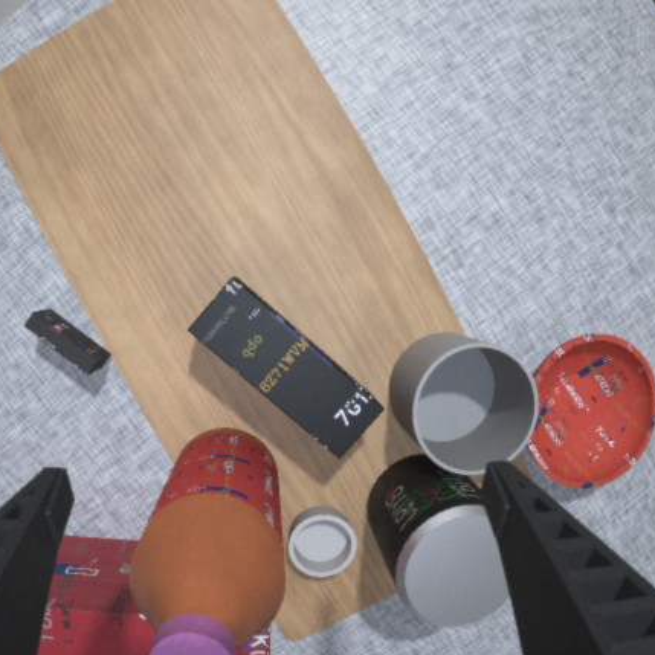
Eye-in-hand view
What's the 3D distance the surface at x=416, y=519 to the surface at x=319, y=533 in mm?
110 millimeters

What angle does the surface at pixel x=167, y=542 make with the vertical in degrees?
26°

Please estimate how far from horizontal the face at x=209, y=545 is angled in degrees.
64°

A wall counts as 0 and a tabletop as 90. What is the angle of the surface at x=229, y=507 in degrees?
1°

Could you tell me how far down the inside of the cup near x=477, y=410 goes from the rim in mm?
68 millimeters

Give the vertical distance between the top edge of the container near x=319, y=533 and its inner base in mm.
15 millimeters

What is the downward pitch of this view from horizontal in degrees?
83°

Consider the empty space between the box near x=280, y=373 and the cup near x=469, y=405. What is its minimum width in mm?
14 millimeters

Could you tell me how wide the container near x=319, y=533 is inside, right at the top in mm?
38 millimeters

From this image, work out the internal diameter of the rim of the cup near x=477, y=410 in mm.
71 millimeters

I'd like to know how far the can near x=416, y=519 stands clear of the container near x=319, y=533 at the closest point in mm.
11 millimeters

